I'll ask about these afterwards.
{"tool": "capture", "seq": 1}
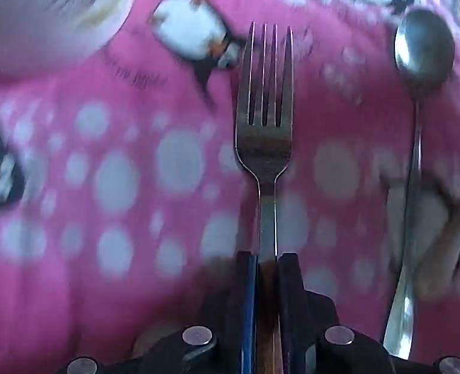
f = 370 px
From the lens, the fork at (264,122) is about 14.0 centimeters away.
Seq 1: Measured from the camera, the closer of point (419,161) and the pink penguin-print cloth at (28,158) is the pink penguin-print cloth at (28,158).
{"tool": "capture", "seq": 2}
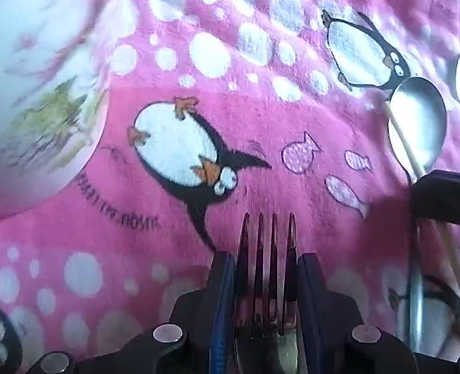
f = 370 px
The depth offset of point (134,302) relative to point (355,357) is 4.5 centimeters.
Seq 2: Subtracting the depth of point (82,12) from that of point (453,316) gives 7.6 centimeters.
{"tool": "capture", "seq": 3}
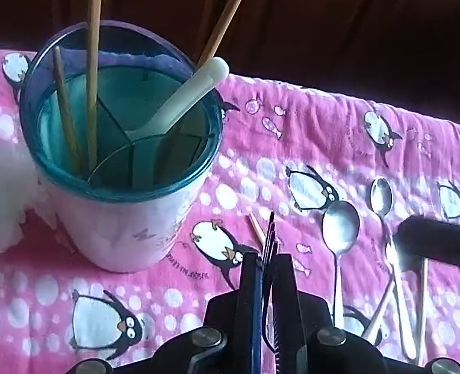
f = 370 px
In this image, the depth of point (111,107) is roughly 24.7 centimeters.
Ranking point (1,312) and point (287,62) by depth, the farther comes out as point (287,62).
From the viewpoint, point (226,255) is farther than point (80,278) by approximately 4.1 centimeters.
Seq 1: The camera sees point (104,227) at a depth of 12.2 centimeters.
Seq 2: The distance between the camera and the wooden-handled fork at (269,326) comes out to 11.9 centimeters.
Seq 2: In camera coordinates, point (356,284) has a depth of 13.5 centimeters.
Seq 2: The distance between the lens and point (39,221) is 12.1 centimeters.
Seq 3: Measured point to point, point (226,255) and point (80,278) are 11.6 centimeters apart.
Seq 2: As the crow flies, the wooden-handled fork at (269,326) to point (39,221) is 8.9 centimeters.
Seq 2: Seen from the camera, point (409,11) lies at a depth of 18.7 centimeters.
